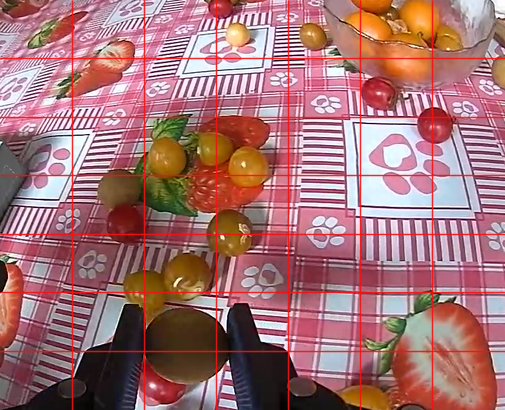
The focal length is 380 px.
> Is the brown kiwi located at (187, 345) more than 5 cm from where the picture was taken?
Yep.
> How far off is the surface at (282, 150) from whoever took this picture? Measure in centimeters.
Approximately 22.2 cm.
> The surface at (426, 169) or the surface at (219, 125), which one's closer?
The surface at (426, 169).
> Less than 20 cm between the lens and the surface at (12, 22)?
Nope.
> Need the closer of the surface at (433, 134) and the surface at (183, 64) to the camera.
The surface at (433, 134).
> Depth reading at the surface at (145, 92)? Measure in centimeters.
Approximately 28.1 cm.
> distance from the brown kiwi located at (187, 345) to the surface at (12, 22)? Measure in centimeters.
Approximately 60.4 cm.
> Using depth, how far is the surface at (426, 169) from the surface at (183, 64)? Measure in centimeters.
Approximately 20.3 cm.
